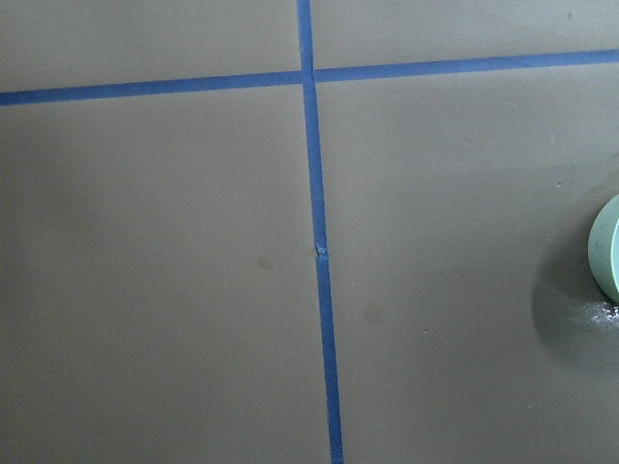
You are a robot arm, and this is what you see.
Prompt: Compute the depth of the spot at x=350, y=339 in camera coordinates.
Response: About 36 cm.

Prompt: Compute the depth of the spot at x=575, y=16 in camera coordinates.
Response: About 36 cm.

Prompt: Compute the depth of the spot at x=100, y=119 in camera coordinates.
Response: About 35 cm.

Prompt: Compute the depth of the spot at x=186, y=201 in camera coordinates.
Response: About 35 cm.

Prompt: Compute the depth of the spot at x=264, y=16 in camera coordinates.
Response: About 35 cm.

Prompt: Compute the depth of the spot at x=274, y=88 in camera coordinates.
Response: About 35 cm.

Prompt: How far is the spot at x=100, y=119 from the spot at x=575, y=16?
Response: About 37 cm.

